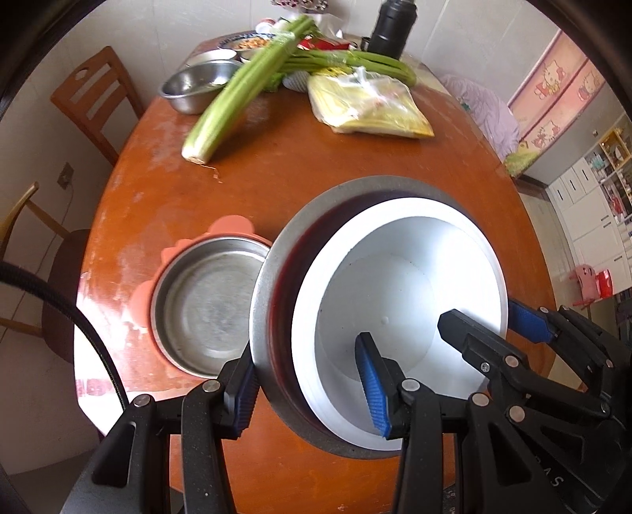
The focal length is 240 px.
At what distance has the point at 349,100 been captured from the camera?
302 mm

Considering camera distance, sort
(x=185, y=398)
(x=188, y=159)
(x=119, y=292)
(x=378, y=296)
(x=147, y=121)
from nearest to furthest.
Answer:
(x=185, y=398) → (x=378, y=296) → (x=119, y=292) → (x=188, y=159) → (x=147, y=121)

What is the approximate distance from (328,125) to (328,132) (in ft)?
0.067

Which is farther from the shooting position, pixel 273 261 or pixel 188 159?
pixel 188 159

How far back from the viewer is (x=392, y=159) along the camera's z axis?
349 millimetres

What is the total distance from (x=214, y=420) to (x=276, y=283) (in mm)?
58

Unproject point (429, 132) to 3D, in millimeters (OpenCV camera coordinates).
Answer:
(211, -261, 348)

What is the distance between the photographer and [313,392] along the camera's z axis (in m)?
0.080

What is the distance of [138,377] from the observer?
20.2 cm

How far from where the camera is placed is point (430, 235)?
0.343 feet

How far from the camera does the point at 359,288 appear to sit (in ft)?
0.420

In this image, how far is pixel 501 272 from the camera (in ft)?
0.311

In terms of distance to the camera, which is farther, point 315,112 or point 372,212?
point 315,112

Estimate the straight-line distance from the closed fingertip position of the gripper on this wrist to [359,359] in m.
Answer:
0.031

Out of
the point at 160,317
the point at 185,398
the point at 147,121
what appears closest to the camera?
the point at 185,398

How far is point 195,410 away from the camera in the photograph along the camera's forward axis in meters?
0.063

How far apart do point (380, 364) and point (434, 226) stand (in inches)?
2.52

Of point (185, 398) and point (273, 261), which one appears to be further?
point (273, 261)

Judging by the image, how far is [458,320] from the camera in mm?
106

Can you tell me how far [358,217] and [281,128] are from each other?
0.342m

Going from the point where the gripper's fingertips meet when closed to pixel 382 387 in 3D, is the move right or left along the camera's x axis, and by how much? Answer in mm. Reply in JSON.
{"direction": "right", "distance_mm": 25}

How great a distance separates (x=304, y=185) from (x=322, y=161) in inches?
2.19

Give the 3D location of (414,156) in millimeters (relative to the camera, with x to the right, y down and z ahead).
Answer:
(176, -209, 361)

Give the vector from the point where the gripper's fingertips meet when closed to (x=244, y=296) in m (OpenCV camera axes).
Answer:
(-0.066, -0.016, 0.095)

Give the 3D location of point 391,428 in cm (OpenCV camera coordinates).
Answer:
(2.5, 4.8, 6.3)

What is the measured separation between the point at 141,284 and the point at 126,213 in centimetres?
14.9

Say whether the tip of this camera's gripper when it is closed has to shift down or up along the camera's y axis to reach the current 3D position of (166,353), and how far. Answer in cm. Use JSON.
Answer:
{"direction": "down", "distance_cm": 3.2}
